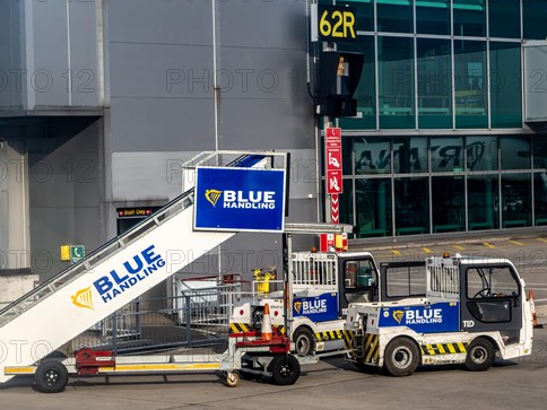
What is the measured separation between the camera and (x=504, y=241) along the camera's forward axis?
47.7m

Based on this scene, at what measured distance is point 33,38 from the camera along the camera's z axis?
81.7ft

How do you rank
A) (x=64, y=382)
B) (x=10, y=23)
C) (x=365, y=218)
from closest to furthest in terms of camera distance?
(x=64, y=382), (x=10, y=23), (x=365, y=218)

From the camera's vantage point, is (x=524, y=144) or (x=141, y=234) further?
(x=524, y=144)

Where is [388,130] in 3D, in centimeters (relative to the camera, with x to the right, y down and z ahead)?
(480, -312, 4491)

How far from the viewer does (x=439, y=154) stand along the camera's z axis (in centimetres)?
4736

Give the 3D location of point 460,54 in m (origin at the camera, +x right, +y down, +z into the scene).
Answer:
(8.18, -6.57, 46.92)

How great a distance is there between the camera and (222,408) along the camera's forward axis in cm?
1670

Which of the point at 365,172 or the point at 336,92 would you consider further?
the point at 365,172

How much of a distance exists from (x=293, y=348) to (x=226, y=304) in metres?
4.43

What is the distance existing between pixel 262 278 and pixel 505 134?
26075mm

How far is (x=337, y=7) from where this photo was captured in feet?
105

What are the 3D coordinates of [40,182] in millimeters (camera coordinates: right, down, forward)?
(-5892, -571, 27116)

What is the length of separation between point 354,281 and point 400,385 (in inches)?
140

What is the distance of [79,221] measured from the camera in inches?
1051

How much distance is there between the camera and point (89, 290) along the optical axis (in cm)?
1838

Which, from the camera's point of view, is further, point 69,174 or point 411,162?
point 411,162

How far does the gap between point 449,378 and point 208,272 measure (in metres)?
9.95

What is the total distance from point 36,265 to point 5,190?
86.8 inches

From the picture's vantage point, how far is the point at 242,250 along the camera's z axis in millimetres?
28387

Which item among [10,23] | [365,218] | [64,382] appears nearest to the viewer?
[64,382]

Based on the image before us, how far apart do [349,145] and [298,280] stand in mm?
23014

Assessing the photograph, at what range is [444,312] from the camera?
1978 cm
